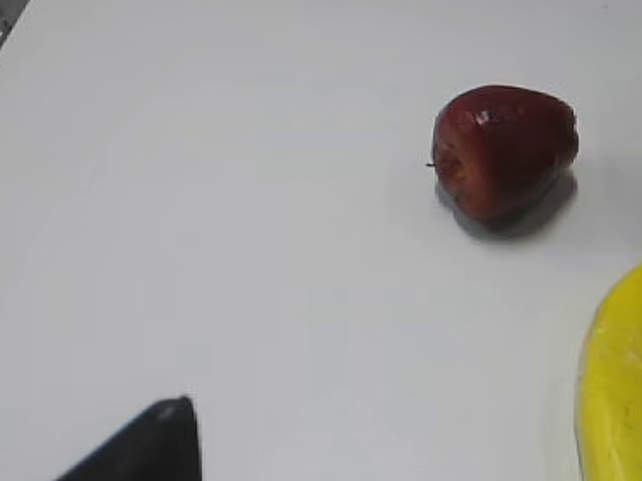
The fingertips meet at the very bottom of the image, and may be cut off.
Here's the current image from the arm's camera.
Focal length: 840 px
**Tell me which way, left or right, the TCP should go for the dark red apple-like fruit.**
right

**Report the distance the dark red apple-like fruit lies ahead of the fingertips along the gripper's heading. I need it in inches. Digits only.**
13.4

